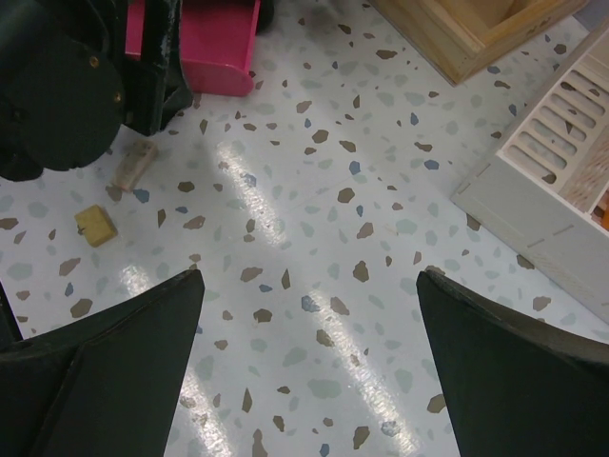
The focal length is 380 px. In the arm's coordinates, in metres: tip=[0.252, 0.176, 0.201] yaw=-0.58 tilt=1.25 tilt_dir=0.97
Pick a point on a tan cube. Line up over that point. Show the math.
Tan cube: pixel (94, 227)
Spot straight below the gripper: (297, 334)
Offset right in the picture: about -0.182 m
Offset up in the picture: about 0.089 m
Picture right, in the arm's axes = (cos(yaw), sin(yaw)) = (cos(-0.58), sin(-0.58)) = (0.836, -0.548)
Picture up, in the arm's axes = (-sin(yaw), cos(yaw)) = (0.548, 0.836)
Move = offset right * picture right + offset up * picture up = -0.182 * (0.836, -0.548) + 0.089 * (0.548, 0.836) = (-0.103, 0.174) m
New position = tip + move = (0.252, 0.176) + (-0.103, 0.174) = (0.149, 0.350) m
Distance to move = sqrt((-0.103)^2 + 0.174^2) = 0.202 m
Lined up to begin with (within 0.02 m)? 0.202 >= 0.02, so no
